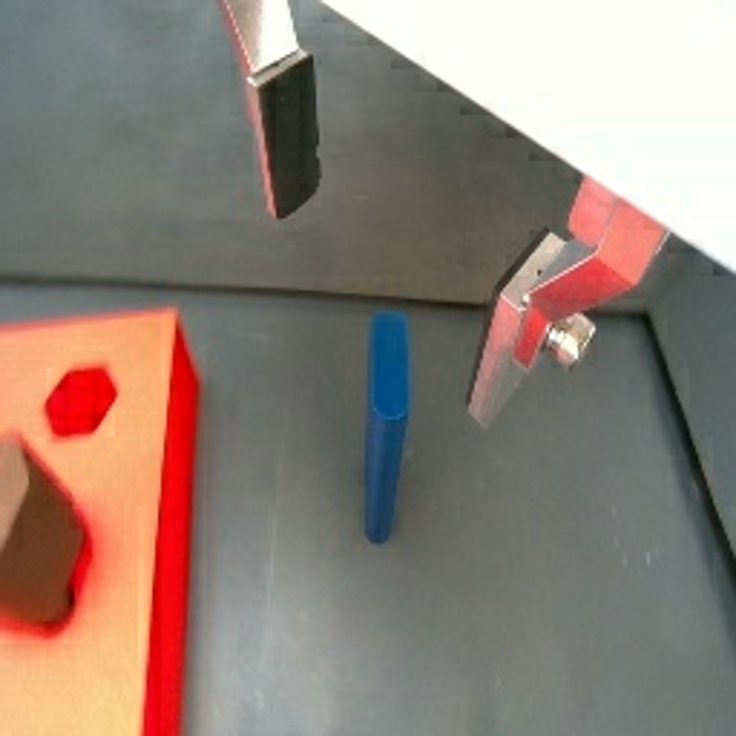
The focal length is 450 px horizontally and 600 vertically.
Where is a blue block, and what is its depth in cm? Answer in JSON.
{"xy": [389, 380], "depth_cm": 17.3}
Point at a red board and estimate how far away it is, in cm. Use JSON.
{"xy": [127, 458], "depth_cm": 21.1}
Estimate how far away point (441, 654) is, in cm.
22.3
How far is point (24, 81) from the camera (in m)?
0.295
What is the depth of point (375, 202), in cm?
30.6
